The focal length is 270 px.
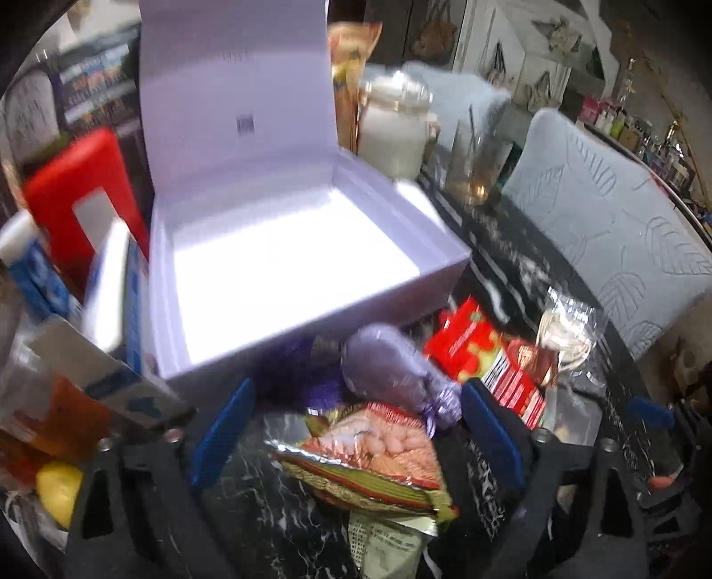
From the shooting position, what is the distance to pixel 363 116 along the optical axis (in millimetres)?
289

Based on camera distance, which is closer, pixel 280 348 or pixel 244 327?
pixel 280 348

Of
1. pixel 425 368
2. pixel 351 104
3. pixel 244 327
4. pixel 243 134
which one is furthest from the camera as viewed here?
pixel 351 104

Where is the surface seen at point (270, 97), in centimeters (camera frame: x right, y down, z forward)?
(-9.2, -22.4, 22.8)

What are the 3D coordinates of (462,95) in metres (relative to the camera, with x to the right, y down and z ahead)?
(0.275, -0.526, 0.513)

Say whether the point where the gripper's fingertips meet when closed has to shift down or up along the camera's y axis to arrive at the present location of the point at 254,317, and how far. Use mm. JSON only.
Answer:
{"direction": "up", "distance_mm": 22}

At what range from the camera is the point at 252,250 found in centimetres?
24.8

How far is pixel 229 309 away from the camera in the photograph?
20.5 centimetres

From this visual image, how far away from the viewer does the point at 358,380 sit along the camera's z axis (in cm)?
14.0

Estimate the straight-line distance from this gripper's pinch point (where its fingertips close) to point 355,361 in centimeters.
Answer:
1.0

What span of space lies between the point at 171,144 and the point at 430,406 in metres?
0.322

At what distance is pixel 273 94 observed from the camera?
22.7cm

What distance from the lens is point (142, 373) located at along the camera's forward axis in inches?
4.16

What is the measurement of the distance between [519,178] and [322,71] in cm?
39.4

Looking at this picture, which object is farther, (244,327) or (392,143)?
(392,143)

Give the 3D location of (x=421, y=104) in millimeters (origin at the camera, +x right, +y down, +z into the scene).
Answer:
(82, -241, 264)

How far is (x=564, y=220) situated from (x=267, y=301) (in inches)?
19.03

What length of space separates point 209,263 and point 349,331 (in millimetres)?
157

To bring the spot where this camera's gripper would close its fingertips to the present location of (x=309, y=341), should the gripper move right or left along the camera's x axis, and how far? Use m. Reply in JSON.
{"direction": "left", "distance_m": 0.025}

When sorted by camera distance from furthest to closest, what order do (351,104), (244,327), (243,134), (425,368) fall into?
(351,104) > (243,134) > (244,327) > (425,368)

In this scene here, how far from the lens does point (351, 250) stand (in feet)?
0.863

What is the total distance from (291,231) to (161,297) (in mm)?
153

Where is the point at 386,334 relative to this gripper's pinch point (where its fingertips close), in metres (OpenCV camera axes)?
(0.016, -0.019, 0.003)

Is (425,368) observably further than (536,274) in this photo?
No

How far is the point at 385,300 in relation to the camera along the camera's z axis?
16.9cm

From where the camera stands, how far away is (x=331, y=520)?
0.123m

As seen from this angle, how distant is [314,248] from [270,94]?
187 millimetres
